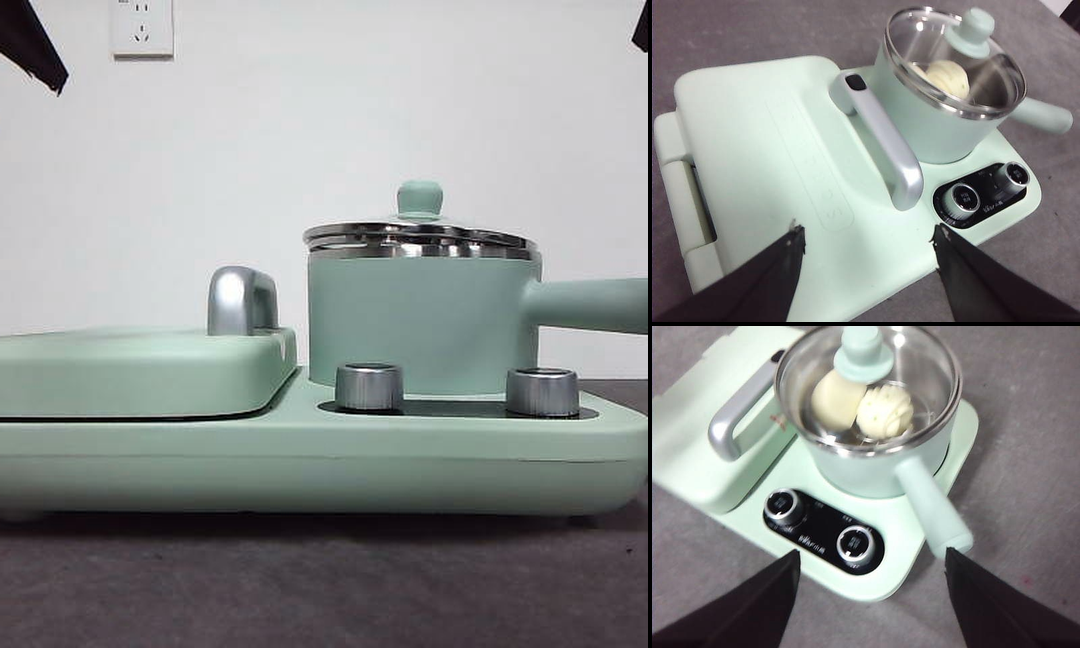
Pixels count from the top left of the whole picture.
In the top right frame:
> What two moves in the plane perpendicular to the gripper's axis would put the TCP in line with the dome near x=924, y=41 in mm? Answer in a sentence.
You point straight at the dome near x=924, y=41 after moving 64 millimeters right and 77 millimeters up.
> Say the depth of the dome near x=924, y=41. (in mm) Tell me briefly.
The dome near x=924, y=41 is at a depth of 366 millimeters.
